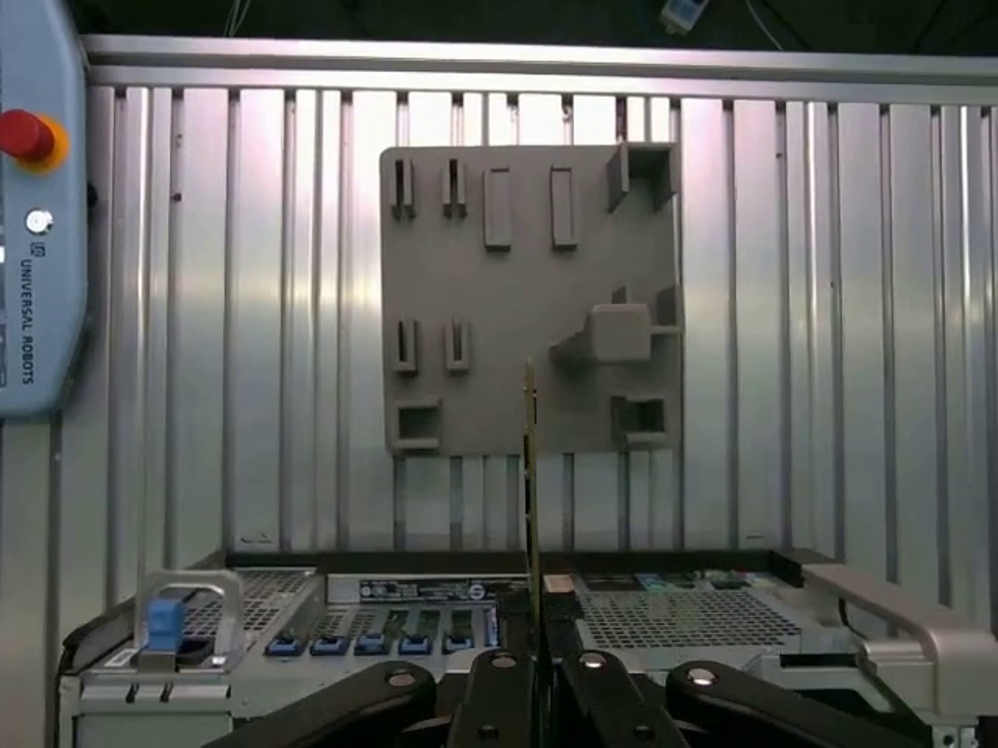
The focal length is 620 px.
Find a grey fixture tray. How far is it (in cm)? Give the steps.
Position in the image: (524, 253)
Edge pixels: (382, 302), (680, 296)
Span in the image = √((680 - 382)² + (302 - 296)²) = 298 px
True span ≈ 20.0 cm
Distance from the camera = focal length × true span / span in the image = 620 × 20.0 / 298 = 41.6 cm
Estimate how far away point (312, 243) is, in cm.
43.5
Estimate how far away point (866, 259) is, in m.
0.450
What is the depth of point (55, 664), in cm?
42.1
